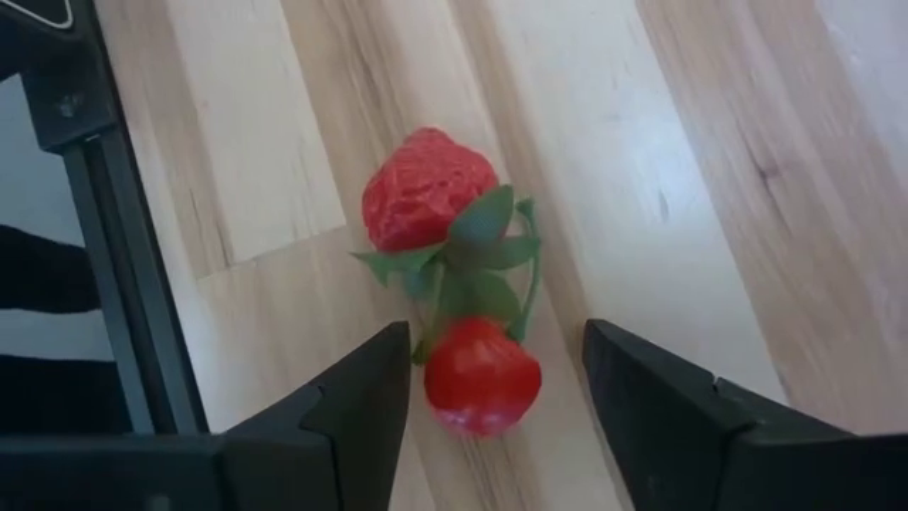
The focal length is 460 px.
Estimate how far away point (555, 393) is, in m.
0.112
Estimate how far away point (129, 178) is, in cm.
12.9
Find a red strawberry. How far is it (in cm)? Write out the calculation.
Pixel: (436, 175)
Edges: (373, 242), (465, 148)
Size in the image = sqrt((465 - 373)^2 + (242 - 148)^2) = 132 px
True size ≈ 2.8 cm
Depth = focal length * true size / size in the image = 460 * 2.8 / 132 = 9.8 cm
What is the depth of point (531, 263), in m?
0.114
